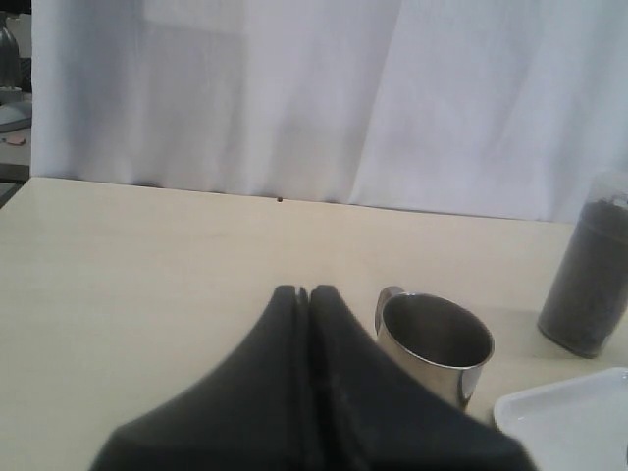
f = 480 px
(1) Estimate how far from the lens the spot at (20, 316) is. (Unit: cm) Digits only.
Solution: 41.4
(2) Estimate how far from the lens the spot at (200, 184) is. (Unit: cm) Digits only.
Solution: 68.5
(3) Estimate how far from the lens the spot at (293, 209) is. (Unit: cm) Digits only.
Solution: 69.2
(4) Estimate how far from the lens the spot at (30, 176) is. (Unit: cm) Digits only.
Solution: 65.5
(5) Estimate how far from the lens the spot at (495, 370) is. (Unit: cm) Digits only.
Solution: 44.0
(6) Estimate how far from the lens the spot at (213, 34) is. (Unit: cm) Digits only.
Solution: 59.3
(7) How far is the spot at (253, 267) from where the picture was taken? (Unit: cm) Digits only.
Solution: 53.6
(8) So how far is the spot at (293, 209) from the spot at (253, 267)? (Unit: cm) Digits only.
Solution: 17.4
